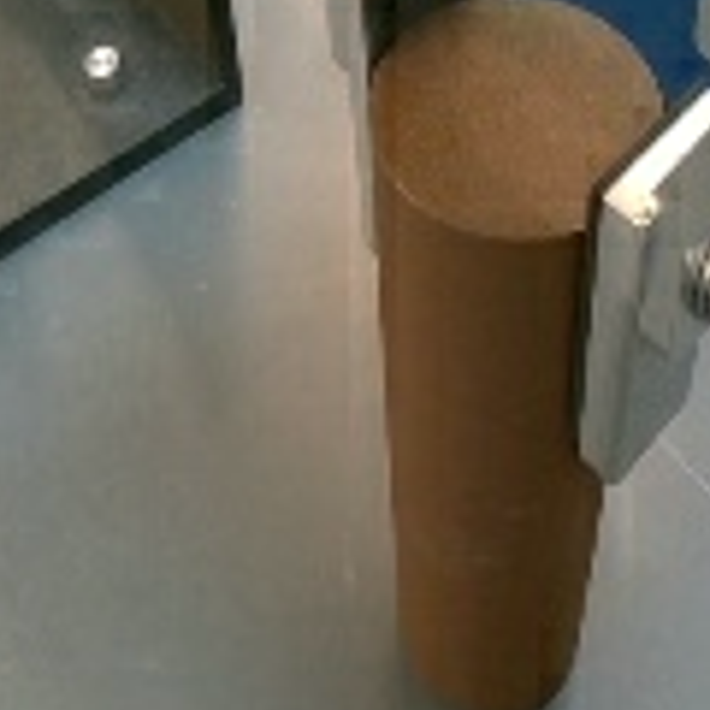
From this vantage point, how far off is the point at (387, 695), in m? approximately 0.192 m
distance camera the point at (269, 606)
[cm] approximately 20.4 cm
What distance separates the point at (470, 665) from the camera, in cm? approximately 17.2 cm
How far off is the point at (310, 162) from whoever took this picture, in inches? approximately 10.8 in
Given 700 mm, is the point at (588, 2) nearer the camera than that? yes
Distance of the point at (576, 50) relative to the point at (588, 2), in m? approximately 0.173 m
